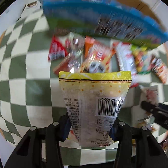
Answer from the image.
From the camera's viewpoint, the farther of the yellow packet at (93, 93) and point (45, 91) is point (45, 91).
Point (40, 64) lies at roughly 7 in from the camera.
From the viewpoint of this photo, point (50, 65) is 7 in away.
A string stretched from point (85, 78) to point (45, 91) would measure 6 in.
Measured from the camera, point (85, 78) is 3 in away.
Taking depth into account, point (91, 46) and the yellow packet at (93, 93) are 5 in apart.
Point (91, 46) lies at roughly 7 in from the camera.
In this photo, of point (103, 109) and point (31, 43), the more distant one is point (31, 43).
